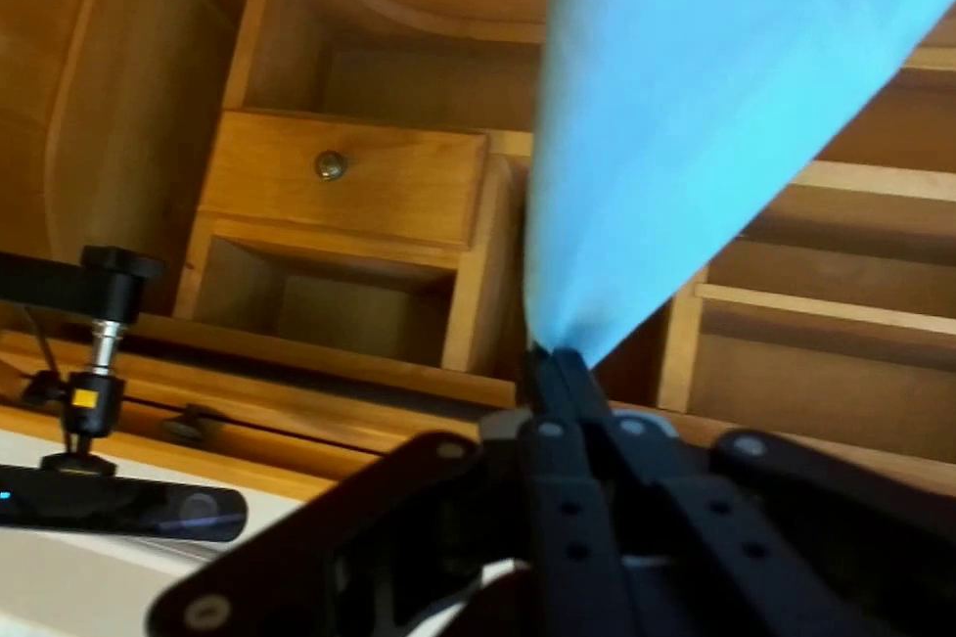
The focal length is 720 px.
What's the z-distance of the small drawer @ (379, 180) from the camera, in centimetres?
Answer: Somewhere near 49.8 cm.
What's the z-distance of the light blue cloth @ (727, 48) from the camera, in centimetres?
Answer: Somewhere near 14.1 cm.
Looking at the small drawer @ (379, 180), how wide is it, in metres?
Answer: Somewhere near 0.076 m.
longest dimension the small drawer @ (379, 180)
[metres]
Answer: It's 0.200 m long.
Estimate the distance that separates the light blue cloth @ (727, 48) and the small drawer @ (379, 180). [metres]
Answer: My estimate is 0.371 m.
